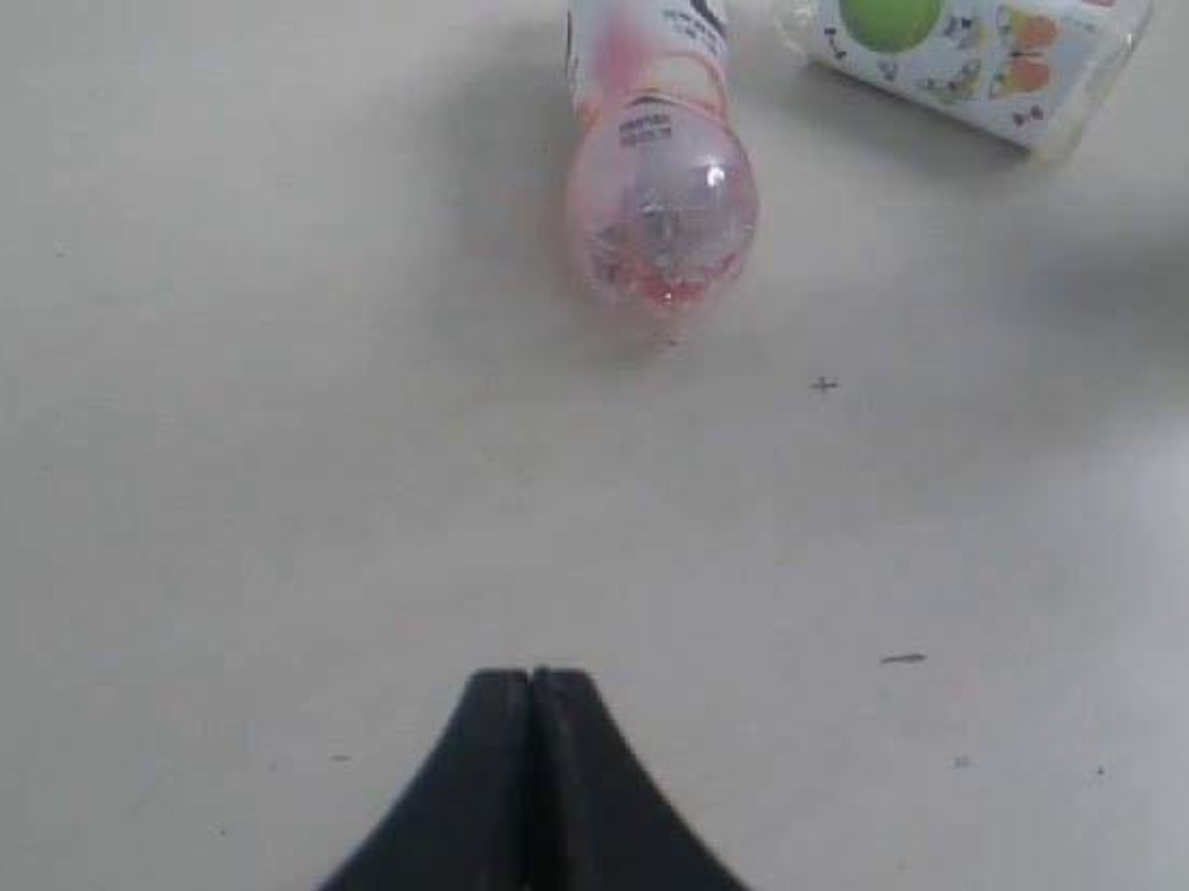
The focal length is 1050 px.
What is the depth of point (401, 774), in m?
0.278
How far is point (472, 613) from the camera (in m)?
0.308
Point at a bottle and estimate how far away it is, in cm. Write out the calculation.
Position in the image: (658, 187)
Opposite edges: (573, 165), (748, 165)
Size in pixels = 748 − 573 = 175 px
Real size ≈ 5.9 cm
Distance = focal length × real size / size in pixels = 1050 × 5.9 / 175 = 35.4 cm
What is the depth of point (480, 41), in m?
0.486
